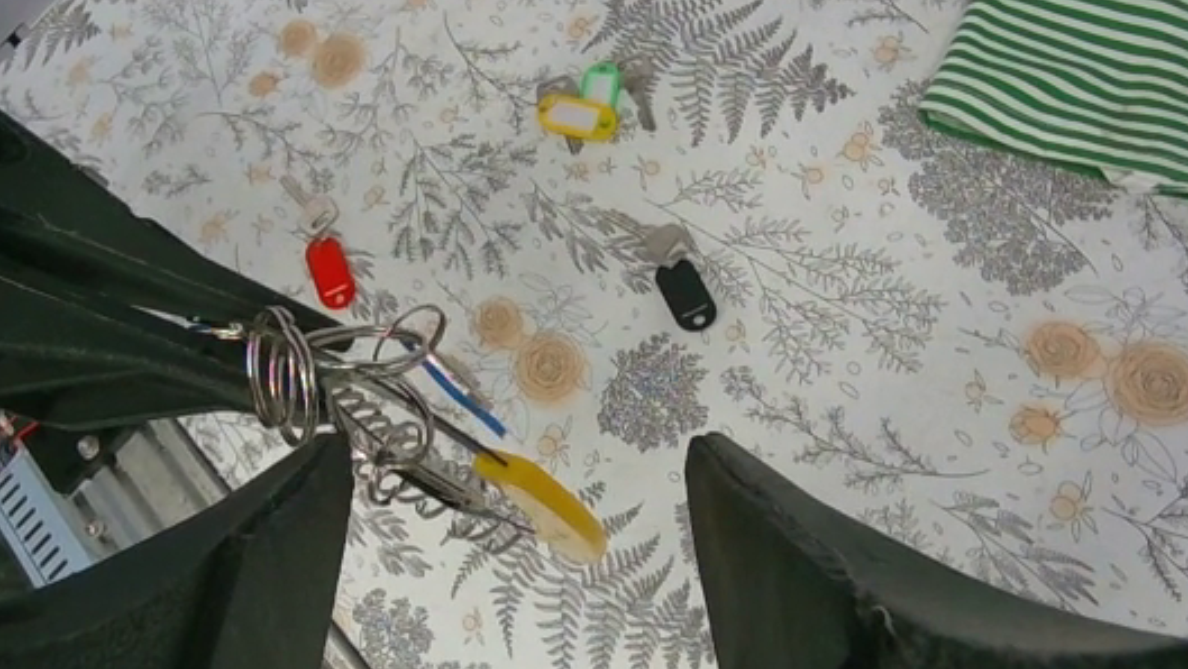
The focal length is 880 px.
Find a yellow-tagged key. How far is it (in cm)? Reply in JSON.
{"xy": [569, 115], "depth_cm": 51.1}
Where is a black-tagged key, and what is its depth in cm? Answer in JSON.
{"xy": [679, 281], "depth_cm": 46.7}
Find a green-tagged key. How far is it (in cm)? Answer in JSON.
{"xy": [602, 79], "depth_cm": 51.4}
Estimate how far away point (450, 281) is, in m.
0.513
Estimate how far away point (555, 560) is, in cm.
45.2
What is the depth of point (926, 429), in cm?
41.9
